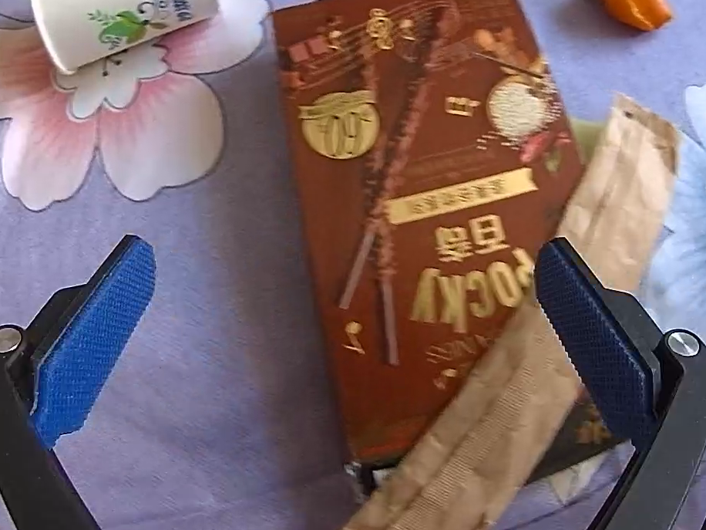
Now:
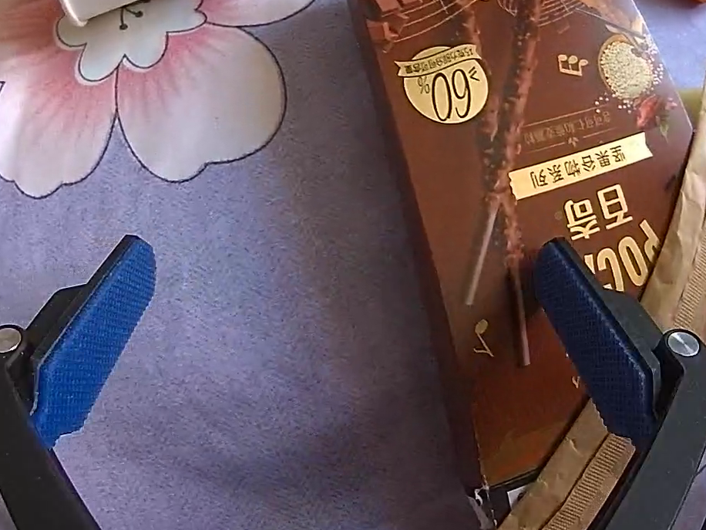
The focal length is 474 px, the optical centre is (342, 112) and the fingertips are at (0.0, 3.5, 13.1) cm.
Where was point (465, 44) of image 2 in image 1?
[361, 90]
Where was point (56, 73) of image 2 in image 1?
[52, 111]
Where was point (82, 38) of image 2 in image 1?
[74, 83]
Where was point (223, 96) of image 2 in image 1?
[177, 132]
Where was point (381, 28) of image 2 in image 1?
[291, 77]
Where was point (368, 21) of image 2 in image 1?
[282, 71]
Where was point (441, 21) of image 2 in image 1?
[344, 69]
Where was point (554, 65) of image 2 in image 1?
[443, 106]
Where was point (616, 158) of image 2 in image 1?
[495, 191]
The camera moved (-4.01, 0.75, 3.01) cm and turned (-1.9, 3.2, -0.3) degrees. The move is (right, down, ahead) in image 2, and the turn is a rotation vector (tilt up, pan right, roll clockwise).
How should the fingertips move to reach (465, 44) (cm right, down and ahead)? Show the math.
In image 1: (361, 90)
Lens distortion: small
With the camera's turn undone = (361, 90) rotated by (1.9, -3.2, 0.3) degrees = (335, 74)
Disparity in x = 335 - 465 = -130 px
Pixels from centre = 335 - 342 = -7 px
Depth = (focal length * move right - pixels from centre * move ahead) / disparity = (474 * (-4.01) - (-7) * 3.01) / (-130) = (-1900.74 - (-21.07)) / (-130) = -1879.67 / (-130) = 14.5 cm
Right of the camera: about 3.9 cm
Down from the camera: about -2.2 cm
From the fingertips = (right, down, depth) - fingertips = (3.9, -2.2, 14.5) - (0.0, 3.5, 13.1) = (3.9, -5.7, 1.4) cm
Between the fingers? no
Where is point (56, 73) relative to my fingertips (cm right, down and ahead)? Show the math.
In image 1: (52, 111)
Lens distortion: too large to triangulate
Depth by eye: about 16.4 cm
Right of the camera: about -11.4 cm
Down from the camera: about -1.6 cm
From the fingertips = (right, down, depth) - fingertips = (-11.4, -1.6, 16.4) - (0.0, 3.5, 13.1) = (-11.4, -5.1, 3.3) cm
Between the fingers? no
